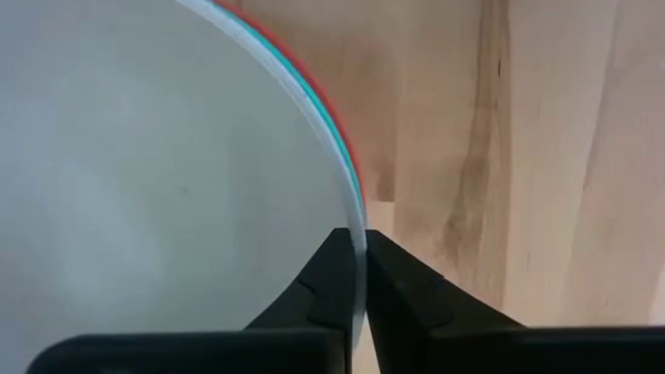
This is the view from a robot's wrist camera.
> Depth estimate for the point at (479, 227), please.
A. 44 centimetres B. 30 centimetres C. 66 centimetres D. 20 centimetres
D.
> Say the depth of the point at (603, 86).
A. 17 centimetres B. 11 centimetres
A.
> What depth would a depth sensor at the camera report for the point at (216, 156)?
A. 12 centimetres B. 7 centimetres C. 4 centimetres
A.
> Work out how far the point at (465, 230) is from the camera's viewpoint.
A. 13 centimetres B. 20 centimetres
B.
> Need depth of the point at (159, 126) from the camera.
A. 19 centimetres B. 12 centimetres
B.
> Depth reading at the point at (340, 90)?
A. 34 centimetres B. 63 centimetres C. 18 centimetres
C.
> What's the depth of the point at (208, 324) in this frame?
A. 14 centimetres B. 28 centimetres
A.
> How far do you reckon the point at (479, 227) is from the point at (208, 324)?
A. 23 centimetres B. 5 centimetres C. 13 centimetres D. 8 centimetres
C.
